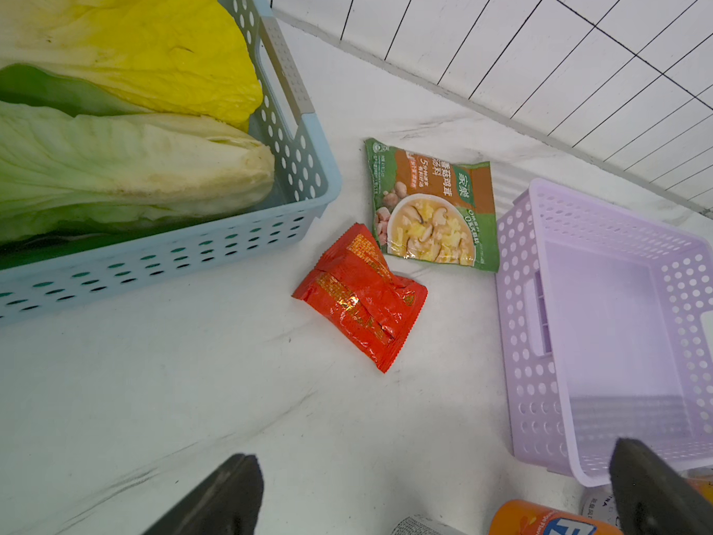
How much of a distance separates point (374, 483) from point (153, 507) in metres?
0.143

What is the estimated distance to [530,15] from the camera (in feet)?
1.198

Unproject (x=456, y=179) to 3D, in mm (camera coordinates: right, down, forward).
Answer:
(114, -92, 379)

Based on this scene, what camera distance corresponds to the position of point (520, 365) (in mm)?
313

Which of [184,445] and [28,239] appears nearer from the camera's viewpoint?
[28,239]

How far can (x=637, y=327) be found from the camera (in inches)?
16.75

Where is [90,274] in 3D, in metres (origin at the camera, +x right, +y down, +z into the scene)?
(-0.141, 0.003, 0.216)

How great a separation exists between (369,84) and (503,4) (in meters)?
0.167

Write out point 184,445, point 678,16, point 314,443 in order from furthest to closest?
1. point 678,16
2. point 314,443
3. point 184,445

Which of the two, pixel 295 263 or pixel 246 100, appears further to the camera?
pixel 295 263

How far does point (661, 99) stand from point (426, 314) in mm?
453

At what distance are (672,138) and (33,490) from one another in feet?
2.571

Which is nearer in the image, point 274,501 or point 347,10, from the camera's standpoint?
point 274,501

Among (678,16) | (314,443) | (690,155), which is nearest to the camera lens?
(314,443)

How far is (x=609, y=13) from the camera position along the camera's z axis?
13.72 inches

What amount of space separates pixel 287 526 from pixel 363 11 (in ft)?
1.494

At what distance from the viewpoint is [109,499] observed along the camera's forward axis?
231mm

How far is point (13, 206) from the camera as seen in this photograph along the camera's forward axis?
0.192 metres

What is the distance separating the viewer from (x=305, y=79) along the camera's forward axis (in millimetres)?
376

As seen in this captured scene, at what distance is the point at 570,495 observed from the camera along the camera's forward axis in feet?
1.062

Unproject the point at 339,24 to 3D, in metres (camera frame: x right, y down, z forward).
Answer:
(-0.016, -0.259, 0.406)

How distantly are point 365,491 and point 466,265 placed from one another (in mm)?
209

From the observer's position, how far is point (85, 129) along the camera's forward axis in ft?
0.682
